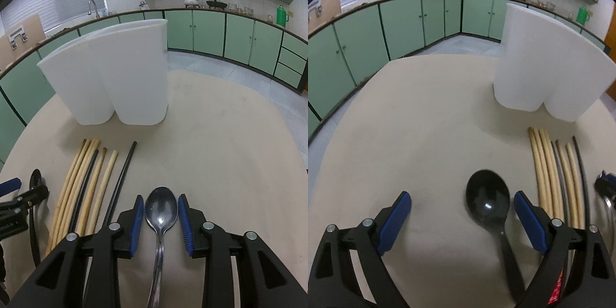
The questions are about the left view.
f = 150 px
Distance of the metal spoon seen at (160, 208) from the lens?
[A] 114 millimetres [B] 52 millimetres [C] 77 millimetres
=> A
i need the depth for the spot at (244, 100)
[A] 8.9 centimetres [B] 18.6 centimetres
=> B
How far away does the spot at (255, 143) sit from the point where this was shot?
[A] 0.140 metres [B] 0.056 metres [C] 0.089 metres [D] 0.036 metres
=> A
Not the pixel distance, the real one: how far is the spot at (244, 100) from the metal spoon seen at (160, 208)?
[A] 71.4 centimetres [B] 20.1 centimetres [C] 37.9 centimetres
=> B
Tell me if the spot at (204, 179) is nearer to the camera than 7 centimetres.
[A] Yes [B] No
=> B
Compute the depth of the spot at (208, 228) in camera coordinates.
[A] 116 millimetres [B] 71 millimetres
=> B
